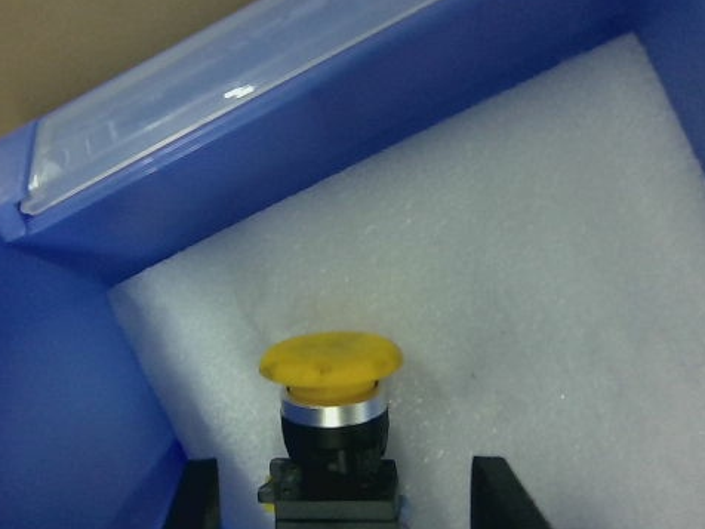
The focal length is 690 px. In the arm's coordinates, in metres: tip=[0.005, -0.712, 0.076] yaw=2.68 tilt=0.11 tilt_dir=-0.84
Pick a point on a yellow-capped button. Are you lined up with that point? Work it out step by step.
Yellow-capped button: at (329, 396)
Where the gripper would land: (343, 461)
Error right in the image ≈ -0.004 m
Error up in the image ≈ 0.016 m
Image right, in the arm's axes = (cos(yaw), sin(yaw)) = (cos(2.68), sin(2.68)) = (-0.895, 0.445)
Image up, in the arm's axes = (-sin(yaw), cos(yaw)) = (-0.445, -0.895)
Move = error right × image right + error up × image up = -0.004 × (-0.895, 0.445) + 0.016 × (-0.445, -0.895) = (-0.004, -0.016) m
Goal = tip + move = (0.005, -0.712) + (-0.004, -0.016) = (0.001, -0.728) m
Distance to move = √((-0.004)² + (-0.016)²) = 0.016 m
Lined up (within 0.02 m)? 0.016 < 0.02, so yes
